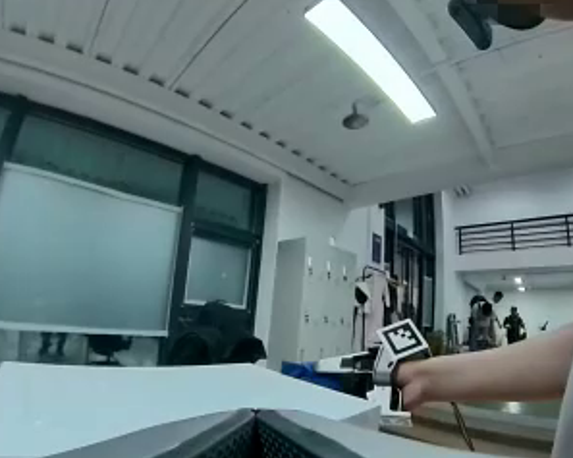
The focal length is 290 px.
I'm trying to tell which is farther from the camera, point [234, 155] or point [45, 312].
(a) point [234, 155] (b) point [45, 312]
a
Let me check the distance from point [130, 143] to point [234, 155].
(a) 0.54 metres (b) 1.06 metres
b
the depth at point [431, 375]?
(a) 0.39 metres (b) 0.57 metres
a
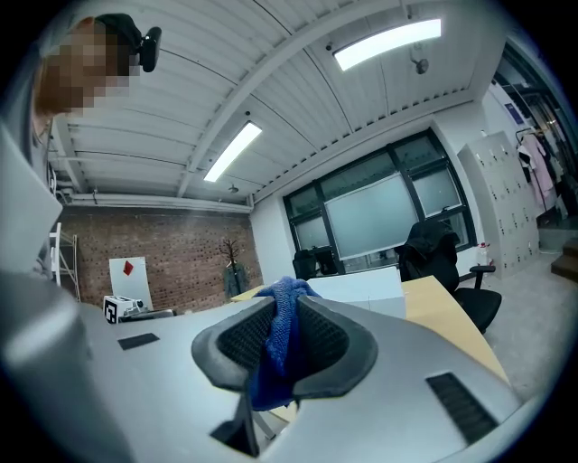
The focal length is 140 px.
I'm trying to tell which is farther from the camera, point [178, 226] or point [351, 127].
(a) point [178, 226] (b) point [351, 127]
a
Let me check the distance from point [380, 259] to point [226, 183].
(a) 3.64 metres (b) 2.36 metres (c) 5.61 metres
a
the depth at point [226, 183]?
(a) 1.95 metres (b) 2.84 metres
b
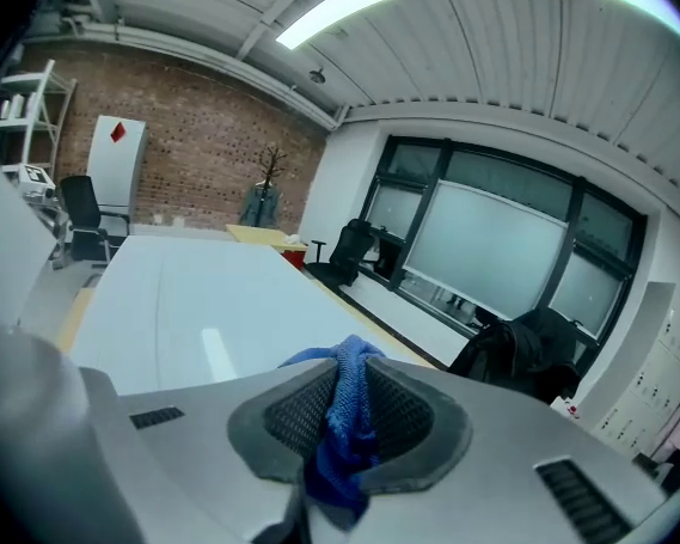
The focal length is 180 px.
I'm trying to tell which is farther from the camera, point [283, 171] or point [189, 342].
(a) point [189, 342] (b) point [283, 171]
b
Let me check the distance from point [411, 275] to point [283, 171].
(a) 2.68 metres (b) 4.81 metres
a
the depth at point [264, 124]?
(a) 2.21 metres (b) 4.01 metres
a
